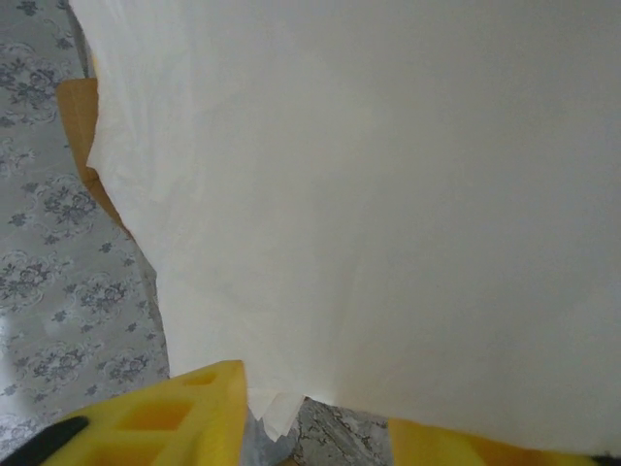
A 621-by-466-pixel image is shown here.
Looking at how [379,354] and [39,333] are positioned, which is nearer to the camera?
[379,354]

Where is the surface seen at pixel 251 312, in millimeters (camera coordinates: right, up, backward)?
(-21, -28, -134)

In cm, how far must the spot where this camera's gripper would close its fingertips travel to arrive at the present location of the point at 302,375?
2.7

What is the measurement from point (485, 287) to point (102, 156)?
0.232 meters

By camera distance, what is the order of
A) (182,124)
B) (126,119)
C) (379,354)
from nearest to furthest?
(379,354) → (182,124) → (126,119)

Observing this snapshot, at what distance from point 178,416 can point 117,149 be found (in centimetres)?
18.9

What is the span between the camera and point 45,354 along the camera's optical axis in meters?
0.410

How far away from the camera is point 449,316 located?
0.080 m

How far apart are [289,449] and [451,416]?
282 mm

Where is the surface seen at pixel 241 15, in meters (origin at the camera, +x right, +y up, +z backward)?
(-0.020, 0.063, -0.108)

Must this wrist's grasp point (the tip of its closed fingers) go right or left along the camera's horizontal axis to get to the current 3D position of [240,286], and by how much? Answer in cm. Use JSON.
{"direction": "left", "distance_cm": 2.7}

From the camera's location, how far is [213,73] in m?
0.128

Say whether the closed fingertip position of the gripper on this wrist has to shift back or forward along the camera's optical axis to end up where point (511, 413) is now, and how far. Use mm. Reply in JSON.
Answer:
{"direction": "back", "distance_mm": 29}

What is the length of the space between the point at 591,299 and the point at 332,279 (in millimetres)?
60

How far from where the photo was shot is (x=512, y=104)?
6.1 cm

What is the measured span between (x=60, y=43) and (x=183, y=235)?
302mm

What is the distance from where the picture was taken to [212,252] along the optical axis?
5.85 inches

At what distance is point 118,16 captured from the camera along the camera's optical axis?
0.157 meters

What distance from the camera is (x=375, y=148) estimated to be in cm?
8.8

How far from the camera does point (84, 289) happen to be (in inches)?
16.55

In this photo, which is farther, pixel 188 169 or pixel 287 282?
pixel 188 169

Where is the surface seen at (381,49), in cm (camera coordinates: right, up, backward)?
(1.5, 3.9, -7.9)

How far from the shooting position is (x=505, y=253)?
0.071 metres

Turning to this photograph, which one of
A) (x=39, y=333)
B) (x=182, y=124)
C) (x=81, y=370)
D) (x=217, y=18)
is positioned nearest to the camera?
(x=217, y=18)

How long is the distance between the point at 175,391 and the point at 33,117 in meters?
0.377

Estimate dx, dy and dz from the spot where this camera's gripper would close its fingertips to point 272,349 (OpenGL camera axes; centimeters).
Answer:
(-1.4, -0.4, -3.5)
